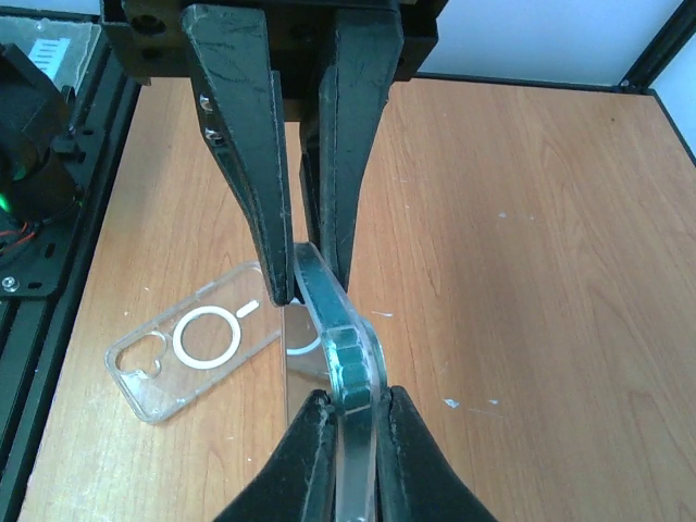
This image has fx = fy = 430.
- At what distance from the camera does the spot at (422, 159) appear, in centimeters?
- 50.1 cm
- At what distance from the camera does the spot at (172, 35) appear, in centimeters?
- 11.6 cm
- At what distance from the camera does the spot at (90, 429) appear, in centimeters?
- 32.3 cm
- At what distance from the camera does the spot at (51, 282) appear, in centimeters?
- 36.4 cm
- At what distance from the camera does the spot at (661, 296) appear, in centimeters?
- 44.3 cm
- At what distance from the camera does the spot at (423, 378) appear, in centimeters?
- 37.2 cm
